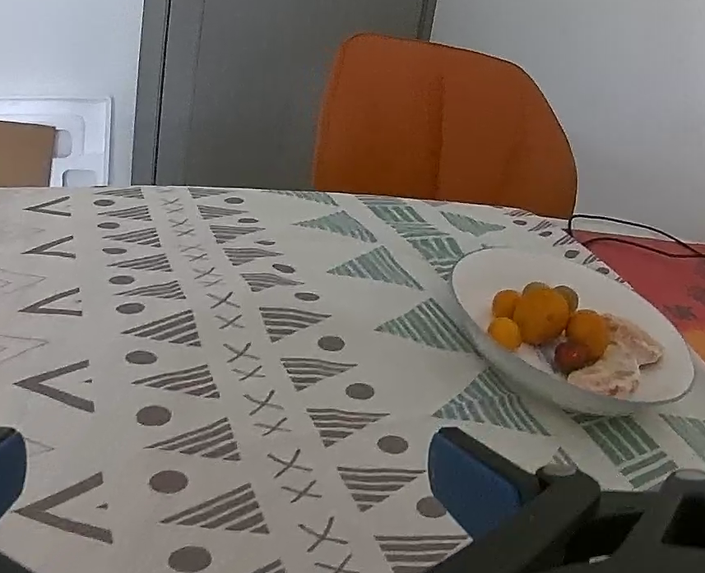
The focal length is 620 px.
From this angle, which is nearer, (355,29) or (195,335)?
(195,335)

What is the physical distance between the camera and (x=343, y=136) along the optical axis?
814mm

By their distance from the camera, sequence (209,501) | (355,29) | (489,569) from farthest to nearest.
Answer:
(355,29), (209,501), (489,569)

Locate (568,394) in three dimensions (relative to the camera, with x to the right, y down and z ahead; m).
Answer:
(0.136, 0.065, 0.360)

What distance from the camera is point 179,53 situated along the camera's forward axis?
1582 millimetres

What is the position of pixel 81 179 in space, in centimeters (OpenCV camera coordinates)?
(-77.4, -31.5, 162.9)

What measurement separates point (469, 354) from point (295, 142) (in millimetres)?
1520

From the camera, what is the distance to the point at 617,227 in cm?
83.5

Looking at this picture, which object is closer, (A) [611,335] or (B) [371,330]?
(B) [371,330]

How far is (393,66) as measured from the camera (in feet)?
2.897

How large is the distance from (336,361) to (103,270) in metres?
0.181

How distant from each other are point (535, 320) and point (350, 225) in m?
0.208

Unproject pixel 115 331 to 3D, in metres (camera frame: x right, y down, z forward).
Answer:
(-0.143, 0.028, 0.352)

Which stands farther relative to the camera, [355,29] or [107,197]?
[355,29]

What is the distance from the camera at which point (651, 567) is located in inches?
2.61

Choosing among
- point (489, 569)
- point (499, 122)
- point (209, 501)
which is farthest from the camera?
point (499, 122)

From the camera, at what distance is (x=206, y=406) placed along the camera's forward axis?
1.056ft

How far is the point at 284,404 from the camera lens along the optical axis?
34.0cm

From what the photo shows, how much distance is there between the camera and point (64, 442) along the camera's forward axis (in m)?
0.270

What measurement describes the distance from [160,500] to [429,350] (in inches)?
8.56

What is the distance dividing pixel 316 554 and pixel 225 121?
1633mm

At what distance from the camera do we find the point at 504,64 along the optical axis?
0.974 metres

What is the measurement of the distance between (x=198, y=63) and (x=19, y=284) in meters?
1.407
